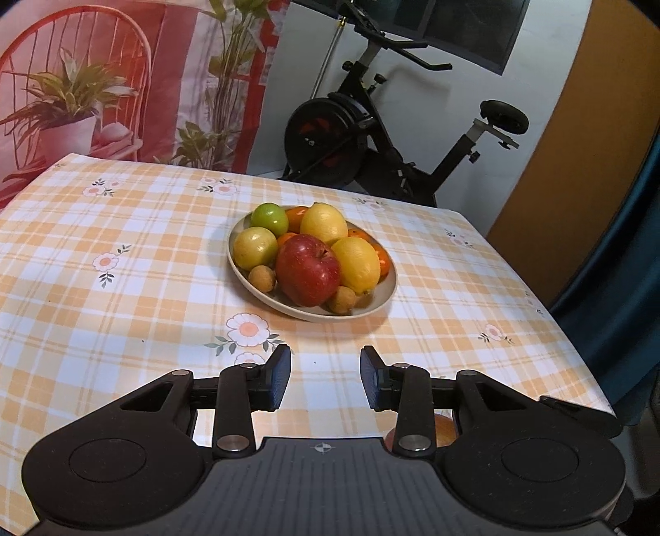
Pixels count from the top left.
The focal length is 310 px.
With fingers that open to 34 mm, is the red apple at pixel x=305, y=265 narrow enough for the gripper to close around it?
No.

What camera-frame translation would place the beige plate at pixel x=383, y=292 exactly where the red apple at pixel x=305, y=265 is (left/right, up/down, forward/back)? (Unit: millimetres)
82 to the left, 27 up and 68 back

